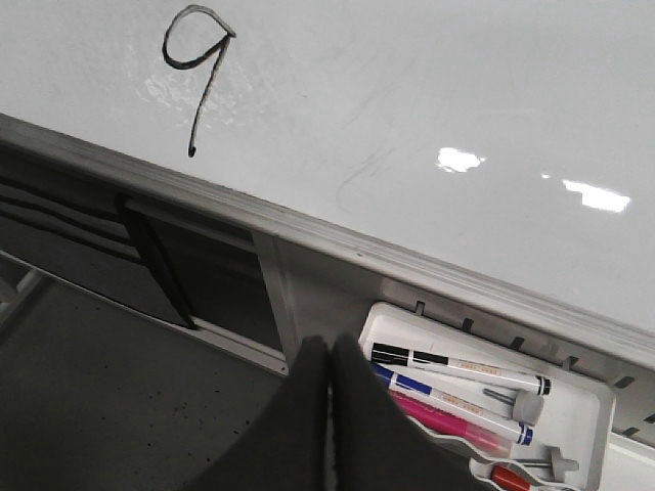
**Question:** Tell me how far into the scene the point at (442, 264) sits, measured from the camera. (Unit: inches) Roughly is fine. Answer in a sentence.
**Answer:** That's 11 inches.

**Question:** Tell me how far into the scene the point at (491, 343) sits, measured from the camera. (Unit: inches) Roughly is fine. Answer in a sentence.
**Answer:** That's 16 inches.

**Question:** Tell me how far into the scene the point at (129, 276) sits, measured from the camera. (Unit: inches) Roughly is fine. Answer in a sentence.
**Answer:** That's 25 inches.

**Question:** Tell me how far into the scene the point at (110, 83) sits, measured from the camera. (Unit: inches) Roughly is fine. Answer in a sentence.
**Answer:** That's 13 inches.

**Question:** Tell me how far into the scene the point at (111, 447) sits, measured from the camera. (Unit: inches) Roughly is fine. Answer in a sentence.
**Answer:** That's 41 inches.

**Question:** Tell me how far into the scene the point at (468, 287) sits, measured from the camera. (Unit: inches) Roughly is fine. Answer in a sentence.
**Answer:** That's 11 inches.

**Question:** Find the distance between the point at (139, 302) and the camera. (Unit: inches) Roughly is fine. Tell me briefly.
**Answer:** About 27 inches.

